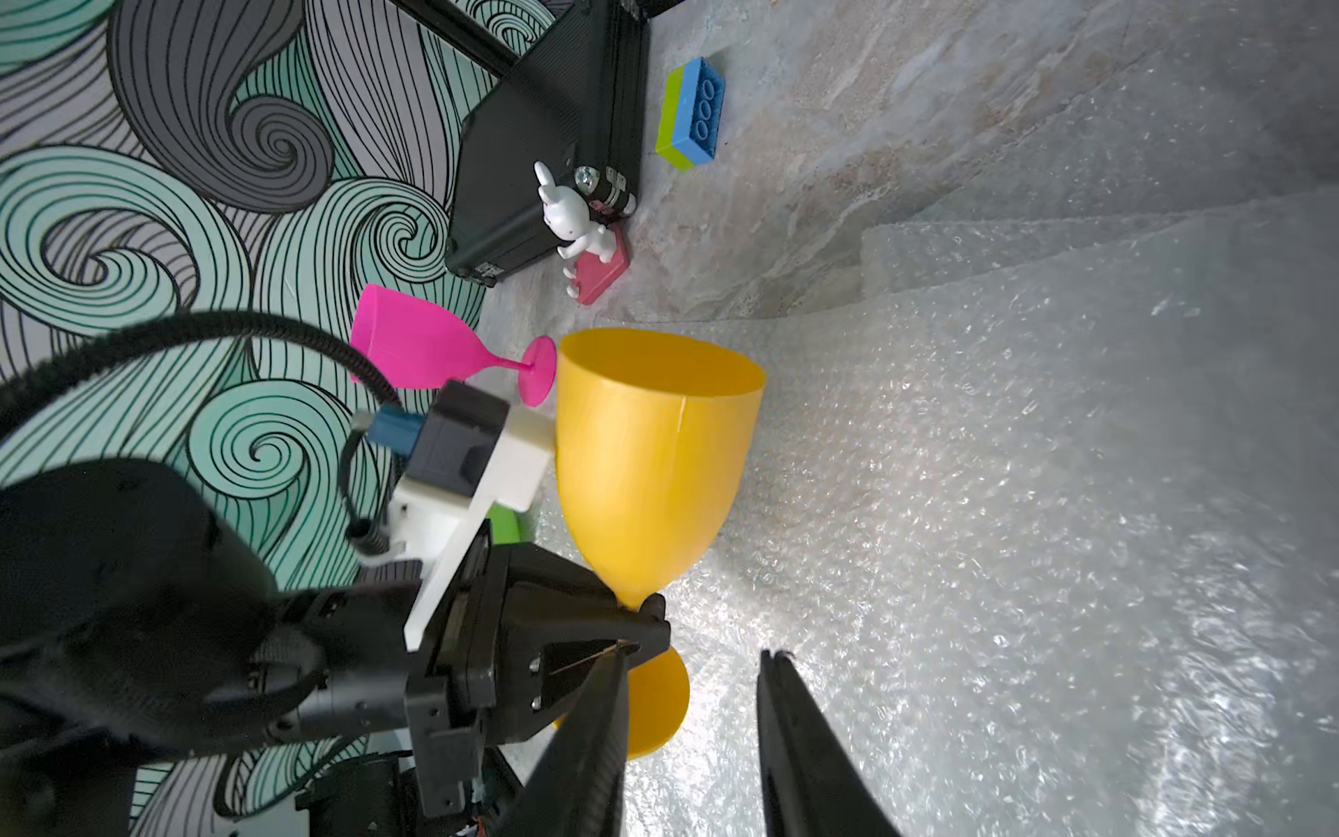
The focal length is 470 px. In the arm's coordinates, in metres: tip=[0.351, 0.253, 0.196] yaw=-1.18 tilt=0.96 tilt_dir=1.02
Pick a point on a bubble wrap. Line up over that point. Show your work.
Bubble wrap: pixel (1029, 538)
Going straight down, the gripper lands at: (921, 608)
Gap right in the image ≈ 0.048 m
Gap up in the image ≈ 0.029 m
Image right, in the arm's axes = (cos(yaw), sin(yaw)) = (cos(-1.18), sin(-1.18)) = (0.381, -0.925)
Image up, in the arm's axes = (-sin(yaw), cos(yaw)) = (0.925, 0.381)
Move = gap right · image right + gap up · image up = 0.048 · (0.381, -0.925) + 0.029 · (0.925, 0.381) = (0.045, -0.033) m
Goal = tip + move = (0.351, 0.253) + (0.045, -0.033) = (0.396, 0.220) m
Distance to move = √(0.045² + (-0.033)²) = 0.056 m
Lined up before moving (within 0.02 m)? 0.056 ≥ 0.02, so no
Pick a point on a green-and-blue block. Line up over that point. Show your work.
Green-and-blue block: pixel (694, 88)
Going straight down, the gripper lands at: (921, 608)
Gap right in the image ≈ -0.114 m
Gap up in the image ≈ 0.349 m
Image right, in the arm's axes = (cos(yaw), sin(yaw)) = (cos(-1.18), sin(-1.18)) = (0.381, -0.925)
Image up, in the arm's axes = (-sin(yaw), cos(yaw)) = (0.925, 0.381)
Move = gap right · image right + gap up · image up = -0.114 · (0.381, -0.925) + 0.349 · (0.925, 0.381) = (0.279, 0.238) m
Goal = tip + move = (0.351, 0.253) + (0.279, 0.238) = (0.630, 0.491) m
Distance to move = √(0.279² + 0.238²) = 0.367 m
Lined up before moving (within 0.02 m)? 0.367 ≥ 0.02, so no
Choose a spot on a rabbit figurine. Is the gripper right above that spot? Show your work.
Rabbit figurine: pixel (569, 222)
Going straight down, the gripper lands at: (921, 608)
Gap right in the image ≈ -0.224 m
Gap up in the image ≈ 0.271 m
Image right, in the arm's axes = (cos(yaw), sin(yaw)) = (cos(-1.18), sin(-1.18)) = (0.381, -0.925)
Image up, in the arm's axes = (-sin(yaw), cos(yaw)) = (0.925, 0.381)
Move = gap right · image right + gap up · image up = -0.224 · (0.381, -0.925) + 0.271 · (0.925, 0.381) = (0.165, 0.310) m
Goal = tip + move = (0.351, 0.253) + (0.165, 0.310) = (0.516, 0.563) m
Distance to move = √(0.165² + 0.310²) = 0.351 m
Lined up (within 0.02 m)? 0.351 ≥ 0.02, so no
